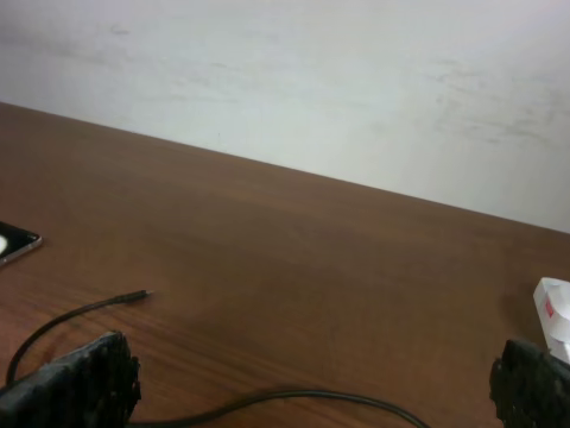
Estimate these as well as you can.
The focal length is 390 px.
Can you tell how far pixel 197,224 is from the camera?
I'd estimate 48.1 cm.
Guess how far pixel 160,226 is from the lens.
47.2 cm, roughly.
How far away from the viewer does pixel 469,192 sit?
That's 56.9 cm.
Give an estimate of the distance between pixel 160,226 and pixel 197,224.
Looks like 4.2 cm.
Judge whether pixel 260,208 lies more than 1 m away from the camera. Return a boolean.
false
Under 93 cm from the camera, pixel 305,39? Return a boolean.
true
